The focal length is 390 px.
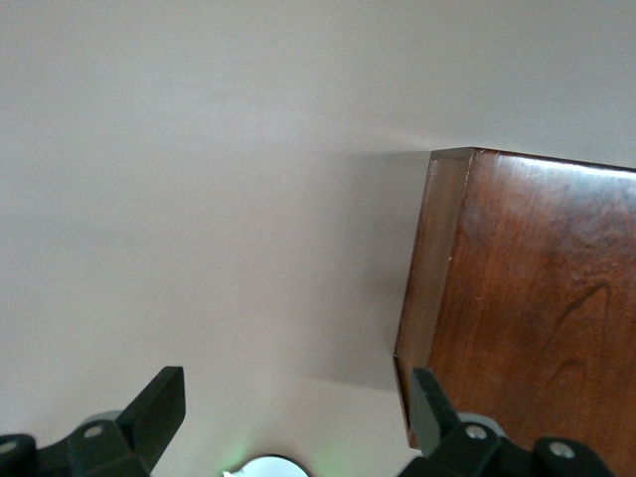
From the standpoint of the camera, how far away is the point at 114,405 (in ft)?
2.415

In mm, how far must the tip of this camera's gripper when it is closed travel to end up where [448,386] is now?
325

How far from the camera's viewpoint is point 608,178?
37.2 cm

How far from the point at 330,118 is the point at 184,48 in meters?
0.250

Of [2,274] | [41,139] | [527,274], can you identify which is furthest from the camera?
[2,274]

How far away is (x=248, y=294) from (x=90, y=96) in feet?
1.350

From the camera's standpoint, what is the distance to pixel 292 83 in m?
0.585

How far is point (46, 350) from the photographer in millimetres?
723

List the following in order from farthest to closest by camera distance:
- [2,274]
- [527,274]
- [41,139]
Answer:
[2,274] → [41,139] → [527,274]

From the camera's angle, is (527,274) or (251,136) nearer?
(527,274)

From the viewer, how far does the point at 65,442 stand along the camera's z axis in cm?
10.4

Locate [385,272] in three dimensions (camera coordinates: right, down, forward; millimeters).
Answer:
(105, 49, 633)

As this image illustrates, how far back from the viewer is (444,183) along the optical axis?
1.561 feet

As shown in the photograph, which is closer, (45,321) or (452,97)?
(452,97)

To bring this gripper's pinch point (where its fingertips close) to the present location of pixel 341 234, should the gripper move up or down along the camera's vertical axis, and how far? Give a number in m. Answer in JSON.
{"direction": "up", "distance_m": 0.076}

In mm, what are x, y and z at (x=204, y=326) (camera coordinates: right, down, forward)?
(-208, 149, 684)

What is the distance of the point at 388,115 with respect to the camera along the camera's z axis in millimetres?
582

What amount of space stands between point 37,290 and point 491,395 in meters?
0.765

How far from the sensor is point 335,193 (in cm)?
61.4

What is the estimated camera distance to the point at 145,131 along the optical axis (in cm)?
62.1

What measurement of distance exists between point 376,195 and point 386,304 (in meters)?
0.183

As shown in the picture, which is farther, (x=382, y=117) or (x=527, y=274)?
(x=382, y=117)

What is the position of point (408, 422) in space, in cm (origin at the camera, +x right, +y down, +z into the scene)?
(11.0, 22.5, 47.9)

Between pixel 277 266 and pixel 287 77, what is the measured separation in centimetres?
30.0

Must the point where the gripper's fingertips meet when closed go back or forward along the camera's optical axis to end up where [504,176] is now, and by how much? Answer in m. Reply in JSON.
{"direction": "forward", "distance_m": 0.216}

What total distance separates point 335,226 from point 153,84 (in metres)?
0.364

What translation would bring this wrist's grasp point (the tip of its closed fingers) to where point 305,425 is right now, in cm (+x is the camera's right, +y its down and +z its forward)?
(-1.8, 27.6, 54.3)
